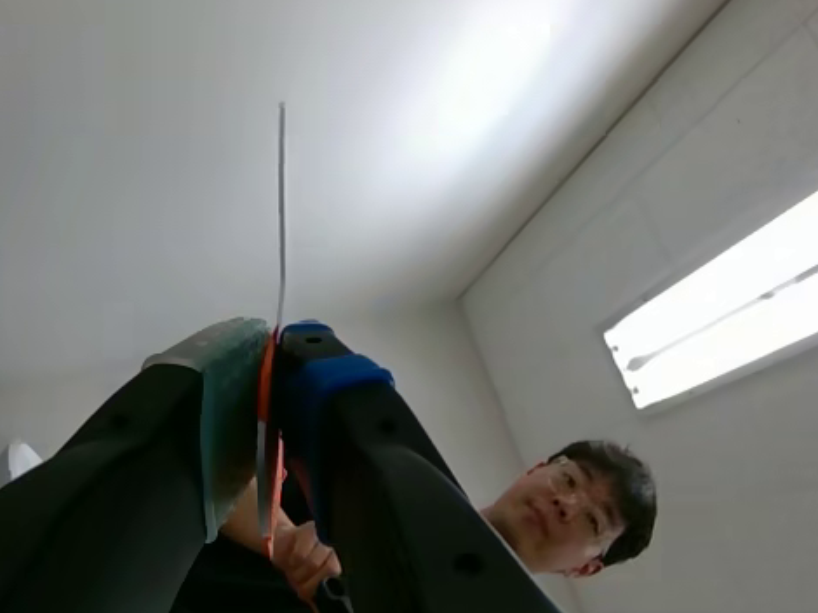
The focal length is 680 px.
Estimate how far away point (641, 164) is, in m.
1.767
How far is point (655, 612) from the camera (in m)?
2.198
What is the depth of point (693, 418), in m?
1.828
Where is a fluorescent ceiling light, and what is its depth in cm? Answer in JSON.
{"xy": [804, 274], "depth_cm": 142.6}
